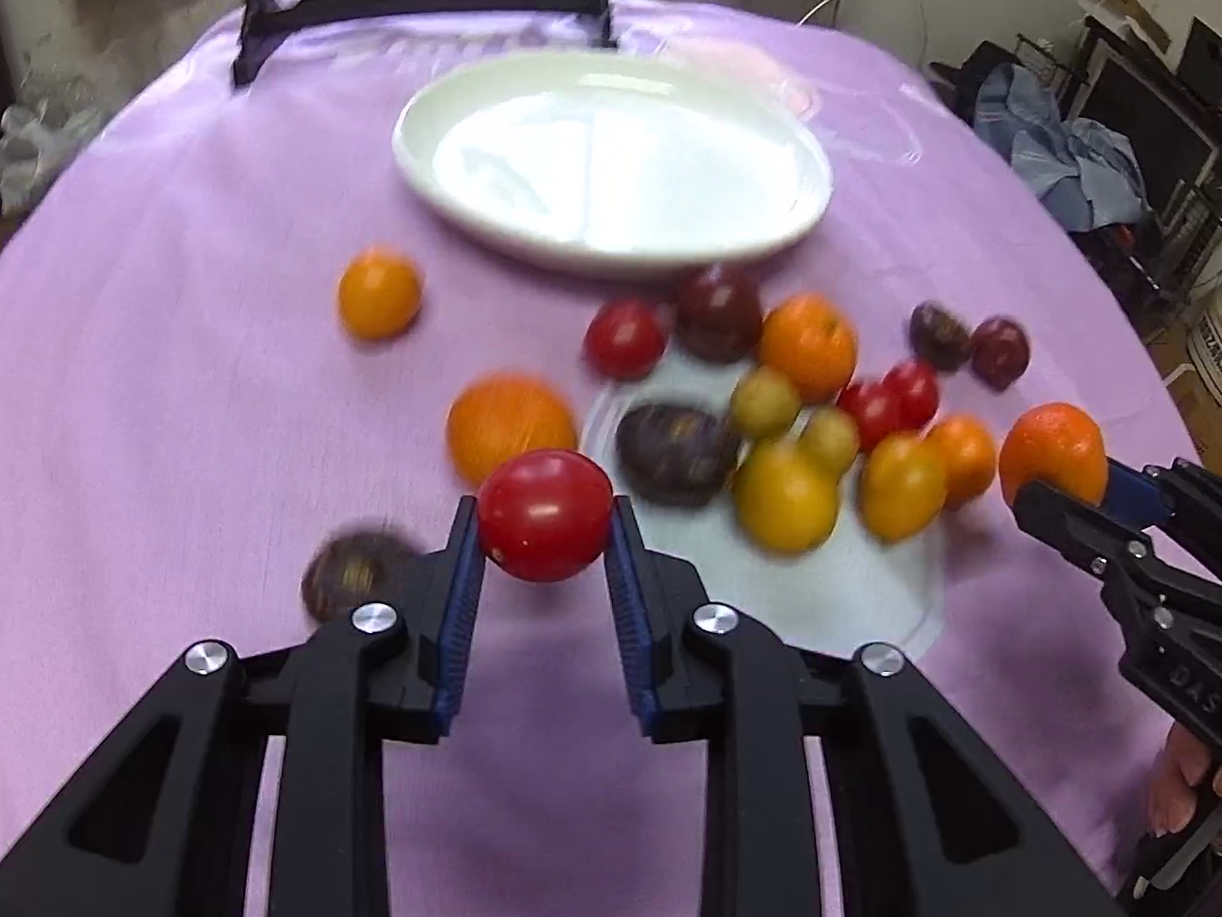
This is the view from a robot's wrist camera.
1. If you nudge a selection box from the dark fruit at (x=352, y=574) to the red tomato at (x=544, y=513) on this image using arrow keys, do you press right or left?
right
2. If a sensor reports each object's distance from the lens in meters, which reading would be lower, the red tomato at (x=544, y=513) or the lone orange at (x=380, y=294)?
the red tomato
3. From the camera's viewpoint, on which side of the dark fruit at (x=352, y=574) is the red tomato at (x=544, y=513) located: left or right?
right
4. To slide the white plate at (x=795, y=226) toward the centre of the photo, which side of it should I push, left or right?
right
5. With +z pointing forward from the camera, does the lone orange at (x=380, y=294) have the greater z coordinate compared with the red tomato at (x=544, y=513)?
yes
